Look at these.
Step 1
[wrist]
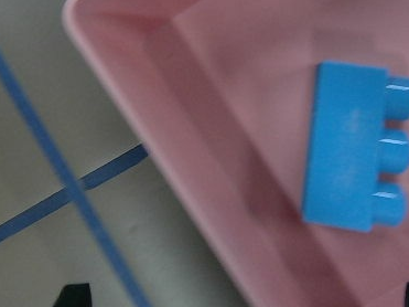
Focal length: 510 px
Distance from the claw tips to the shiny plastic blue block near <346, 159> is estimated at one hundred fifty-one millimetres.
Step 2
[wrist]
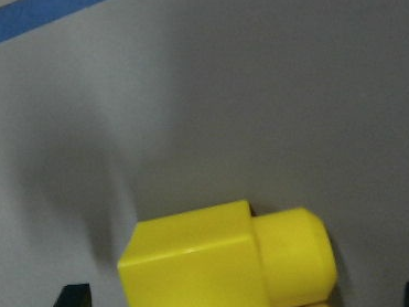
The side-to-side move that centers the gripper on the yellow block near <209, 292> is thirteen millimetres to the left.
